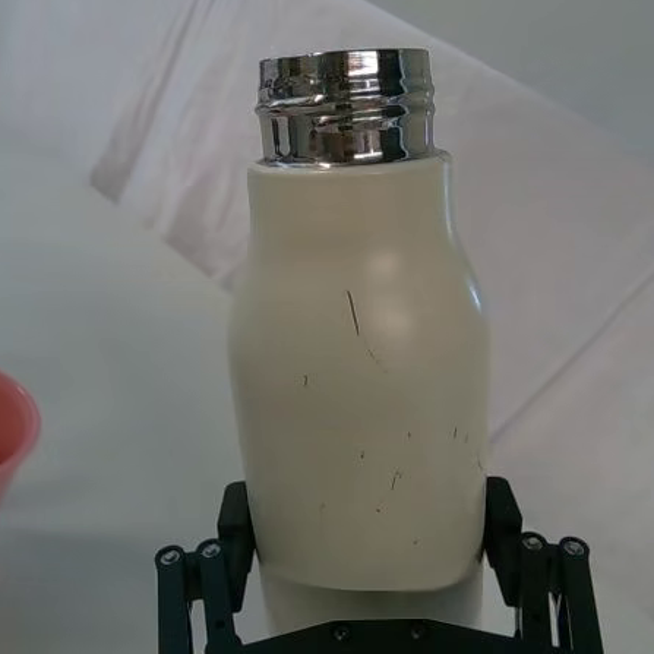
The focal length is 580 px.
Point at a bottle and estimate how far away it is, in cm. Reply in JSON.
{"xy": [359, 328], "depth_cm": 12.2}
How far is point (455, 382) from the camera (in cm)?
13.1
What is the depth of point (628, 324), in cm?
49.0
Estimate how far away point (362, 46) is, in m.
0.55
